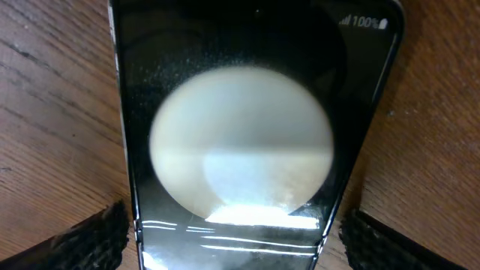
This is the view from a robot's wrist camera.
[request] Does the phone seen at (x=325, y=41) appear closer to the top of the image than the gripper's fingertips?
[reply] yes
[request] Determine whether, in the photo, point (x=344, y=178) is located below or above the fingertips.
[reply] above
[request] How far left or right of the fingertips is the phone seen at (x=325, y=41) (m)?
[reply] right by 0.024m
